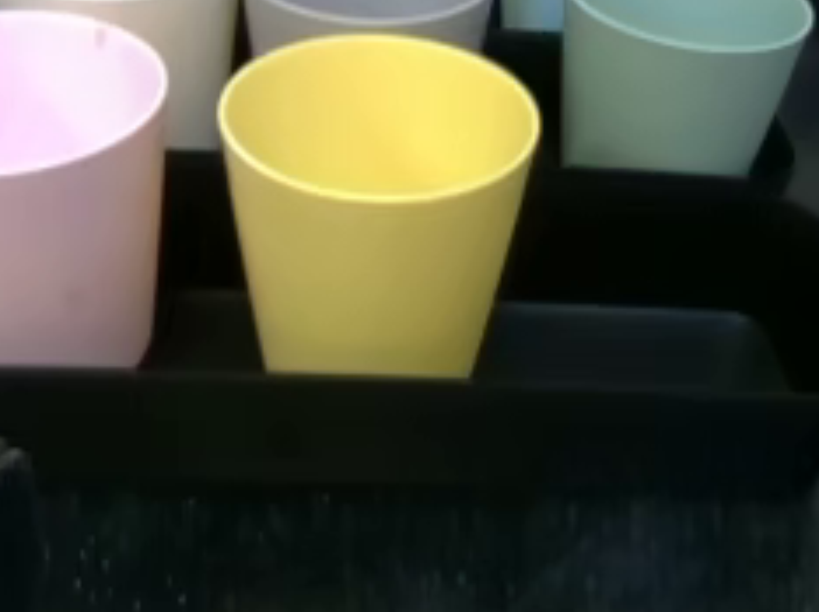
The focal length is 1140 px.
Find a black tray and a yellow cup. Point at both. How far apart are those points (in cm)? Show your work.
Black tray: pixel (687, 358), depth: about 33.9 cm
Yellow cup: pixel (383, 127), depth: about 30.4 cm
Difference across the image: about 11.0 cm
Depth difference = 33.9 - 30.4 = 3.5 cm
Total distance = sqrt(difference across the image^2 + depth difference^2) = sqrt(11.0^2 + 3.5^2) = 11.5 cm
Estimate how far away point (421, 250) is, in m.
0.26
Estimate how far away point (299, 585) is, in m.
0.26
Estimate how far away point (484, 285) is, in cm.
28.1
